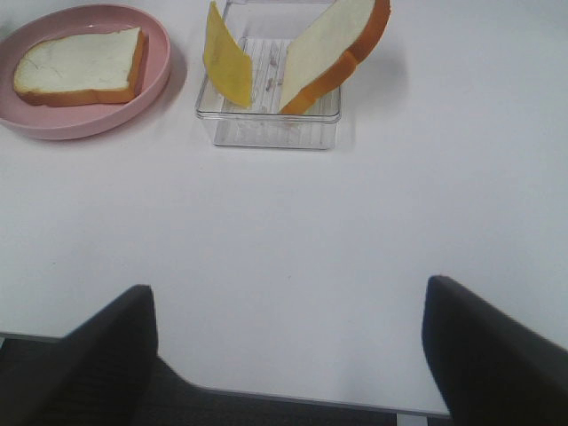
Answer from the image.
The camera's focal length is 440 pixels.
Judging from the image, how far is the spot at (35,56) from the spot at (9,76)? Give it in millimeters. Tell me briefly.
Roughly 40 millimetres in a straight line.
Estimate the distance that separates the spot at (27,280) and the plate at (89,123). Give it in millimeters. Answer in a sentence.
It's about 153 millimetres.
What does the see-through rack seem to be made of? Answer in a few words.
Clear plastic
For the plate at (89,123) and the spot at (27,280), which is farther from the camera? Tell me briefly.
Looks like the plate at (89,123).
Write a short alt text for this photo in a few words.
Bread and a yellow slice on a white table
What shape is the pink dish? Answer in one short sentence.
The pink dish is round with a raised rim.
